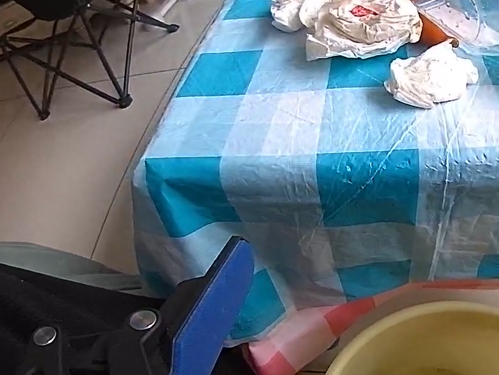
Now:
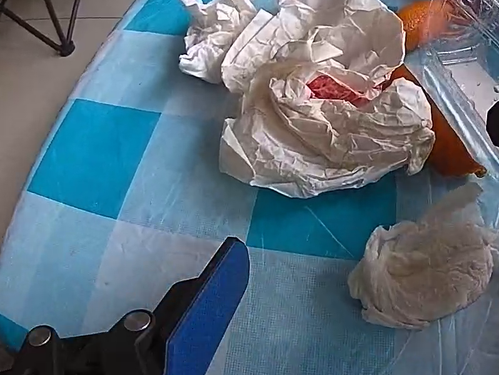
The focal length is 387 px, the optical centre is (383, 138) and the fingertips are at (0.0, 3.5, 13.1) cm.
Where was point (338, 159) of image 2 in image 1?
[371, 39]
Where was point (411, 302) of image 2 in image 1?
[420, 88]
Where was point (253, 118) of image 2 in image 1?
[323, 30]
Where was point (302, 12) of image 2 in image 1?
out of view
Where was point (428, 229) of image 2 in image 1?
[424, 58]
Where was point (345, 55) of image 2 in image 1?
out of view
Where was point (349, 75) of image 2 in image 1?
[371, 4]
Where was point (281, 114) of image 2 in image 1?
[338, 24]
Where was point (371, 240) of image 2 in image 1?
[394, 63]
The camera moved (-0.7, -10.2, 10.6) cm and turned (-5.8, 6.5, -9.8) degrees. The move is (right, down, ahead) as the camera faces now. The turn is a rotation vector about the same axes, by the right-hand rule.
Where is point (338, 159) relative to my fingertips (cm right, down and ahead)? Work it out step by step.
Same point in image 1: (371, 39)
Lens distortion: small
Without the rotation = (371, 39) rotated by (5.8, -6.5, 9.8) degrees = (347, -9)
Parallax in y = -9 - 159 = -168 px
Pixels from centre = -9 - 138 = -147 px
Depth = (focal length × move down - pixels from centre × move ahead) / parallax = (387 × (-10.2) - (-147) × 10.6) / (-168) = (-3947.4 - (-1558.2)) / (-168) = -2389.2 / (-168) = 14.2 cm
Right of the camera = (x - centre x) × depth / focal length = (338 - 383) × 14.2 / 387 = -1.7 cm
Down from the camera = (y - centre y) × depth / focal length = (159 - 138) × 14.2 / 387 = 0.8 cm
From the fingertips = (right, down, depth) - fingertips = (-1.7, 0.8, 14.2) - (0.0, 3.5, 13.1) = (-1.7, -2.7, 1.1) cm
Between the fingers? no
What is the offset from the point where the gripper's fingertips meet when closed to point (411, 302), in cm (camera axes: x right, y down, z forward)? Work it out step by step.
Same point in image 1: (420, 88)
Lens distortion: noticeable, but triangulation still works here
Without the rotation = (420, 88) rotated by (5.8, -6.5, 9.8) degrees = (388, 51)
Parallax in y = 51 - 302 = -251 px
Pixels from centre = 51 - 138 = -87 px
Depth = (focal length × move down - pixels from centre × move ahead) / parallax = (387 × (-10.2) - (-87) × 10.6) / (-251) = (-3947.4 - (-922.2)) / (-251) = -3025.2 / (-251) = 12.1 cm
Right of the camera ≈ 0.9 cm
Down from the camera ≈ 5.5 cm
From the fingertips = (right, down, depth) - fingertips = (0.9, 5.5, 12.1) - (0.0, 3.5, 13.1) = (0.9, 2.0, -1.0) cm
Between the fingers? maybe
